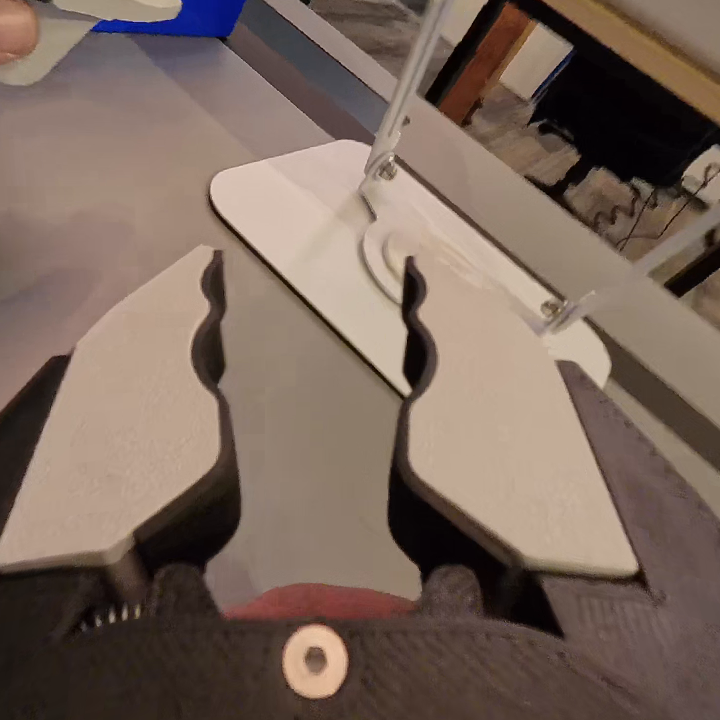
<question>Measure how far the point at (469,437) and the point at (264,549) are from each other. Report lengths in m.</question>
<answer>The point at (264,549) lies at a distance from the point at (469,437) of about 0.11 m.</answer>
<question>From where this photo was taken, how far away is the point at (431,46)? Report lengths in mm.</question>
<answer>The point at (431,46) sits 248 mm from the camera.</answer>
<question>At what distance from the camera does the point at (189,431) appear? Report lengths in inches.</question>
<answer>The depth of the point at (189,431) is 3 in.</answer>
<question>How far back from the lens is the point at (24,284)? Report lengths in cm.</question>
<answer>The point at (24,284) appears at a camera distance of 18 cm.</answer>
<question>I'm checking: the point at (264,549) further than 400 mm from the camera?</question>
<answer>no</answer>
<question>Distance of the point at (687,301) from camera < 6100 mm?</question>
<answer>yes</answer>
